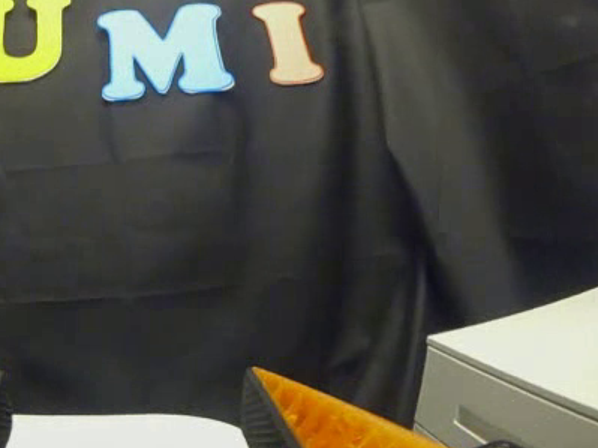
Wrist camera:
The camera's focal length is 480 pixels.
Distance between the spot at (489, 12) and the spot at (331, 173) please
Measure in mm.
720 millimetres

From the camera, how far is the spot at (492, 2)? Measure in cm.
103.9 centimetres

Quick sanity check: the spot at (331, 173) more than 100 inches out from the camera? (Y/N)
N

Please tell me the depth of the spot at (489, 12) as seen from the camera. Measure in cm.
106.2 centimetres

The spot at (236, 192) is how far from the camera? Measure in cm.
140.4 centimetres

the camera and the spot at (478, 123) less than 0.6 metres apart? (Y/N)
N

